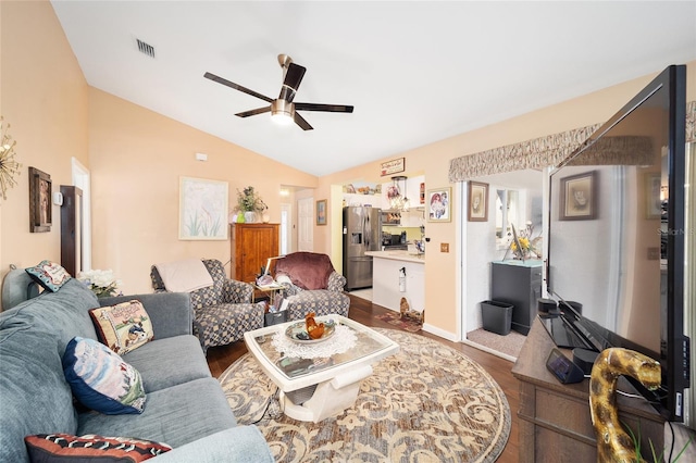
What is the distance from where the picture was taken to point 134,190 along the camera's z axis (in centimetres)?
389

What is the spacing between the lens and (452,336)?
3.12 meters

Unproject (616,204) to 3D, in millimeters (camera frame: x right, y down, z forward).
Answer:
(981, -98, 1006)

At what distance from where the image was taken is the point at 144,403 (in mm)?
1260

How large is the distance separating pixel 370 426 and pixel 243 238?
11.5ft

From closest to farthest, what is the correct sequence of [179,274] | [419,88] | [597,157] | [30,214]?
[597,157] < [30,214] < [419,88] < [179,274]

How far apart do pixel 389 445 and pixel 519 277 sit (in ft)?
8.64

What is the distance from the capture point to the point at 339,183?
521 cm

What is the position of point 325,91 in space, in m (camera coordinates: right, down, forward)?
(-0.22, -1.37, 2.69)

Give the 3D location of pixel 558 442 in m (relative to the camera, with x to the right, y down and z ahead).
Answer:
(0.77, 0.77, 1.00)

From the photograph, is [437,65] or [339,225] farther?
[339,225]

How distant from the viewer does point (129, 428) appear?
3.65 feet

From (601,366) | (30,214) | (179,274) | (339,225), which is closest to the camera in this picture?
(601,366)

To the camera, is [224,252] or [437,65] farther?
[224,252]

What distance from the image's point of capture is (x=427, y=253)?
3451 millimetres

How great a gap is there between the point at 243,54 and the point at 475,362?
11.4ft

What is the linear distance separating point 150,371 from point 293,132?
3174 mm

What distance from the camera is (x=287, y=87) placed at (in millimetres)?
2043

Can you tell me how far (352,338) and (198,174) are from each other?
12.4 ft

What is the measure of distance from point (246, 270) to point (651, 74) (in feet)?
16.0

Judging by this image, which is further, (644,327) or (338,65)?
(338,65)

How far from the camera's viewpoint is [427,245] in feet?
11.4

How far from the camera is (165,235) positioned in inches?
162
